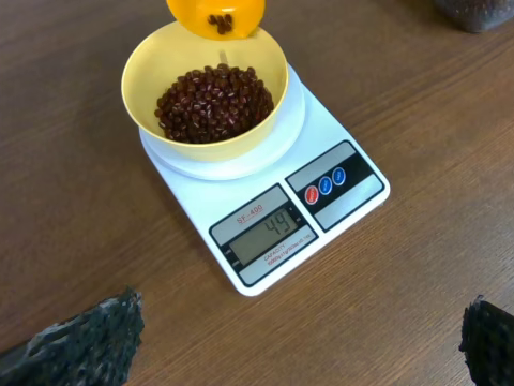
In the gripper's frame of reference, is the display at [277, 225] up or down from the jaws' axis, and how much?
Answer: down: 7 cm
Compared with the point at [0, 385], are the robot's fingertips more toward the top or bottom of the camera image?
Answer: top
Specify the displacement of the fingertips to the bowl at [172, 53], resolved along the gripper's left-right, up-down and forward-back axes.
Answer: left: 11 cm, up: 5 cm and forward: 23 cm
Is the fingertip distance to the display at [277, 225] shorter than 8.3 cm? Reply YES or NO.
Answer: NO
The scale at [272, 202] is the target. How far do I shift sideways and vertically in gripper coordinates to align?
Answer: left: 3 cm and down: 6 cm
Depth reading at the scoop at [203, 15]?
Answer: 23 cm
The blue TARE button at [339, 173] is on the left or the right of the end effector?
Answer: right
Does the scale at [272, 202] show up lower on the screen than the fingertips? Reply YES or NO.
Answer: NO
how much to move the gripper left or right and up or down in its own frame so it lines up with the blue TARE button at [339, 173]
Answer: right: 3 cm and down: 4 cm
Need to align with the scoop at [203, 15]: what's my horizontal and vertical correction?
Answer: left: 7 cm and up: 8 cm
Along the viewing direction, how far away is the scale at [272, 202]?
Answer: 28 cm
